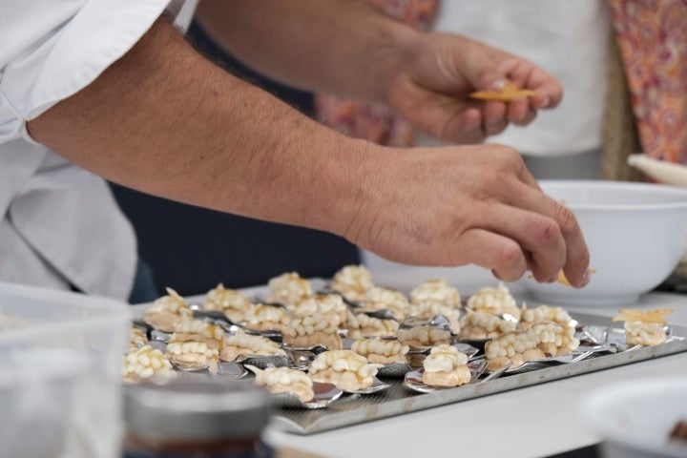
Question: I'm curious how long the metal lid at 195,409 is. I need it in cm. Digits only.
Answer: 7

